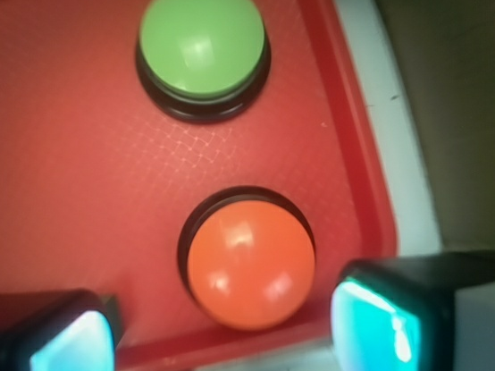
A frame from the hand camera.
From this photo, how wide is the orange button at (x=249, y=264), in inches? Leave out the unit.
3
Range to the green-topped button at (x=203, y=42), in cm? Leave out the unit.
16
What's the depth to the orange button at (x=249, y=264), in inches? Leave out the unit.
6
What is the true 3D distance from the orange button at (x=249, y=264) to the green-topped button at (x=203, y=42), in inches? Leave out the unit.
5
